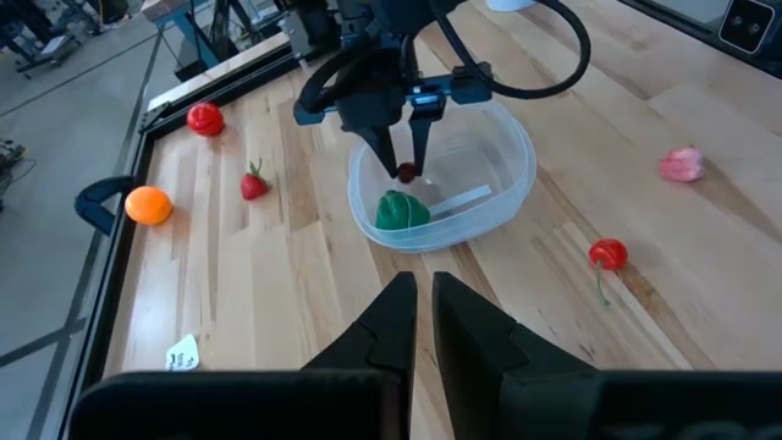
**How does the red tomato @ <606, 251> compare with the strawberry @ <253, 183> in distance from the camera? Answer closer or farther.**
closer

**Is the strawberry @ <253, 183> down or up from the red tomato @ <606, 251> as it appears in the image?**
up

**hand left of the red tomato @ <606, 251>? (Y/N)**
Y

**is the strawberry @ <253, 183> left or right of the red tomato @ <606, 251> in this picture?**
left

